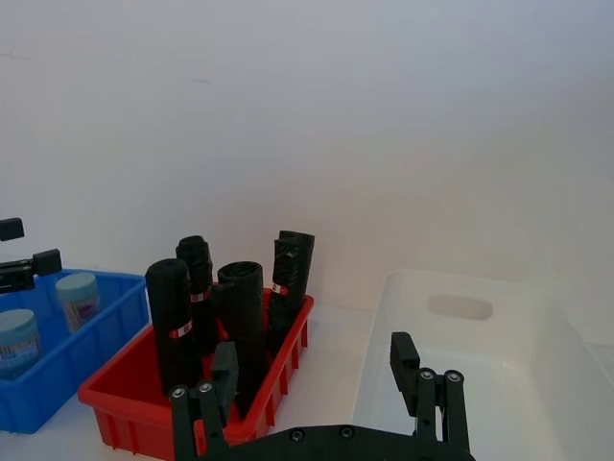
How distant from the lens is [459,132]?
478mm

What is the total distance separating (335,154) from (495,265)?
0.274 m

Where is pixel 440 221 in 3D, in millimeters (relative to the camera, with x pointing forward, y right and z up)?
(527, 189, 14)

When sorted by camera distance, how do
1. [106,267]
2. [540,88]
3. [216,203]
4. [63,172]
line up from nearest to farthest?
[540,88], [216,203], [63,172], [106,267]

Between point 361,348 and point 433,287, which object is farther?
point 361,348

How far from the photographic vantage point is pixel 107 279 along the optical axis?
22.37 inches

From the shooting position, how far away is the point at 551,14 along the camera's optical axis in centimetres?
40.8

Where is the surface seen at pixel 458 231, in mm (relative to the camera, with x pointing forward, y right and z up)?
(525, 212, -1)

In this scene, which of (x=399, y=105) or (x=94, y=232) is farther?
(x=94, y=232)

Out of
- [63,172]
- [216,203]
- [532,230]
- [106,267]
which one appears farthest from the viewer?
[106,267]

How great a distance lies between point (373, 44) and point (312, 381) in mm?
428

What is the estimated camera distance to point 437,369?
481 mm

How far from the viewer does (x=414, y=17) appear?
1.465 ft

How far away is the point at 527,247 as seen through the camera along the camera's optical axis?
0.504 metres

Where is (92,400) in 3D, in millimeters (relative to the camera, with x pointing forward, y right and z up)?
(339, -193, -154)

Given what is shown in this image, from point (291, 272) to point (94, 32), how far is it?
0.475 m

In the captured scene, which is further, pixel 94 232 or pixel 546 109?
pixel 94 232

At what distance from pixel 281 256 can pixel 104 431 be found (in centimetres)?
25.9

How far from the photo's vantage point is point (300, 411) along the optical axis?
0.426 meters

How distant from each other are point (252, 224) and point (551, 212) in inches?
16.71

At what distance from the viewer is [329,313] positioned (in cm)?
61.1

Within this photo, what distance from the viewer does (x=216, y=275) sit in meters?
0.683

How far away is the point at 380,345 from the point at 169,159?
1.430ft
